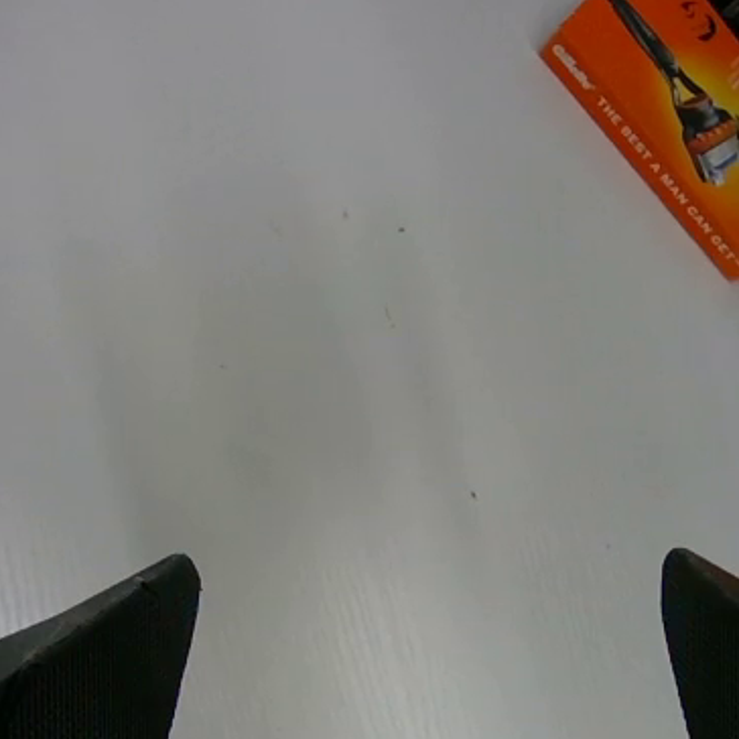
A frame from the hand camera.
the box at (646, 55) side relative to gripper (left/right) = Right
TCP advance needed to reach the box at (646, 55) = 0.38 m
